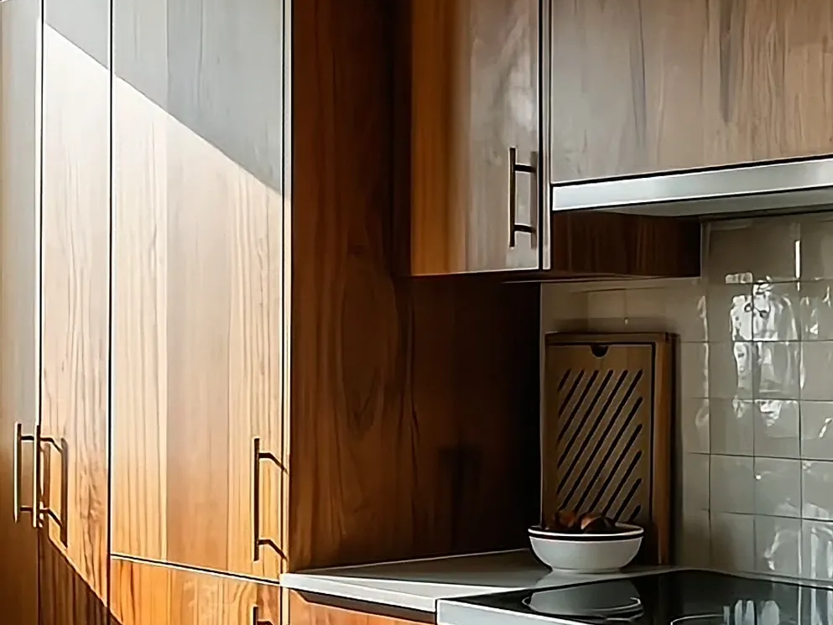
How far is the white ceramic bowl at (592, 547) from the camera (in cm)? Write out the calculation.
Endpoints: (531, 547), (641, 544)
Physical span ≈ 21.0 cm
Apparent span = sqrt((641 - 531)^2 + (547 - 544)^2) = 110 px
Focal length ≈ 1600 px
Distance = focal length * physical span / apparent span = 1600 * 21.0 / 110 = 305.5 cm
